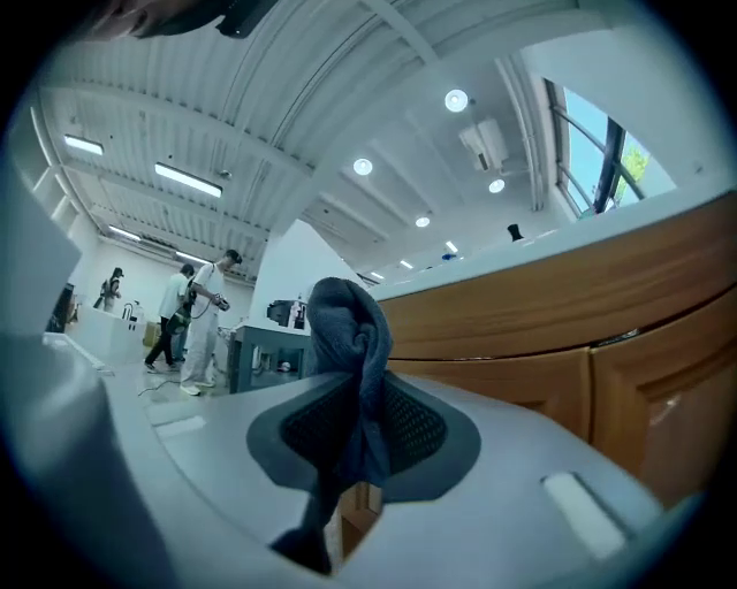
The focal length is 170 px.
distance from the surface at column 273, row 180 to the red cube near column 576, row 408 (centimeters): Not in frame
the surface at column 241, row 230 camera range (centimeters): 300
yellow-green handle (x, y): Not in this picture
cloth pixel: column 351, row 345
